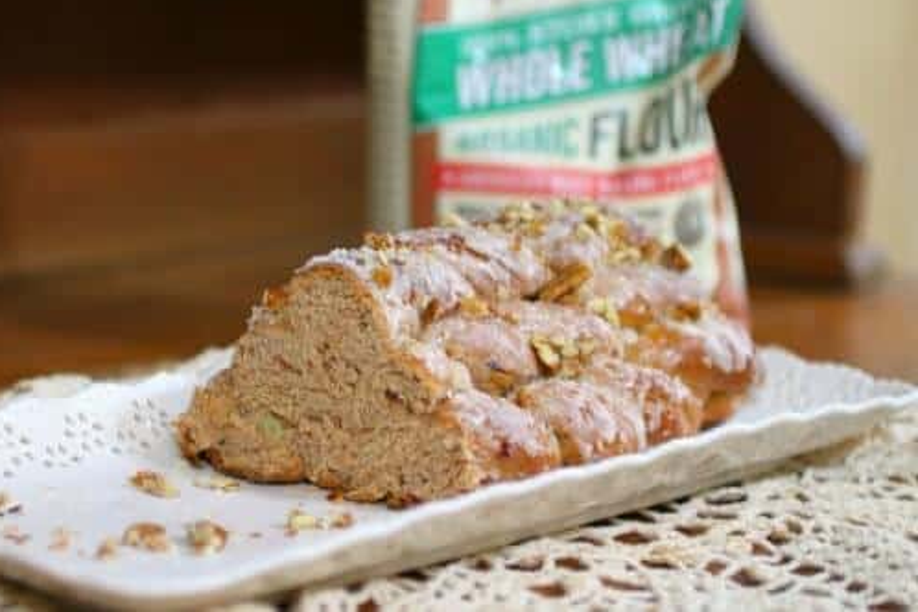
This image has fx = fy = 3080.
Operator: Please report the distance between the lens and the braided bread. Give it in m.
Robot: Roughly 0.972 m.
